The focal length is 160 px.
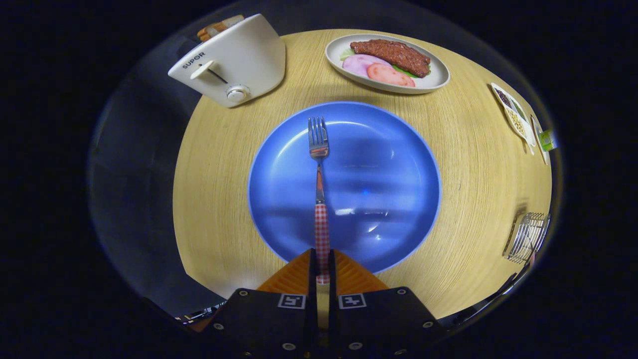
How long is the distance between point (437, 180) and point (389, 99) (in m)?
0.140

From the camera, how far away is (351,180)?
18.1 cm

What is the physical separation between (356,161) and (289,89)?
17.9 cm

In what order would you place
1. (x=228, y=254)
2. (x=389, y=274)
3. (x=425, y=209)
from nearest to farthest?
(x=425, y=209)
(x=389, y=274)
(x=228, y=254)

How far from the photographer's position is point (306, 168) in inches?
7.56

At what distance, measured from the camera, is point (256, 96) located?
214 millimetres

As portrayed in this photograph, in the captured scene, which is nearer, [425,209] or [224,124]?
[425,209]

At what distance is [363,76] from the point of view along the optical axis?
0.160 metres

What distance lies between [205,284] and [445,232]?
1.710 feet

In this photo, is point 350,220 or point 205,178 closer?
point 350,220

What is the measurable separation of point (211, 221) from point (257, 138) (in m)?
0.184

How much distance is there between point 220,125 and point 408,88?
1.042ft

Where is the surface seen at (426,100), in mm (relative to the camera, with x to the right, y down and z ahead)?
(150, -143, 170)

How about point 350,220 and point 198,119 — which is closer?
point 350,220

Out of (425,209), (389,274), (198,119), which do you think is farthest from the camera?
(198,119)

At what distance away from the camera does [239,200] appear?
0.223 meters

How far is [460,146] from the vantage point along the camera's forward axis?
0.159 meters

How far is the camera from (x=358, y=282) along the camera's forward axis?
0.082m

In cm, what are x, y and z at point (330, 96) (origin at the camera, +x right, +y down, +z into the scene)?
(1.1, -14.7, 20.3)

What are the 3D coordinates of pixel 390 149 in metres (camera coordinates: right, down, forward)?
(0.076, -0.048, 0.171)

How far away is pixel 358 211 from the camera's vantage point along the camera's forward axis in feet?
0.582

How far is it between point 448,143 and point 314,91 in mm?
209

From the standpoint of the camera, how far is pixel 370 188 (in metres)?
0.176
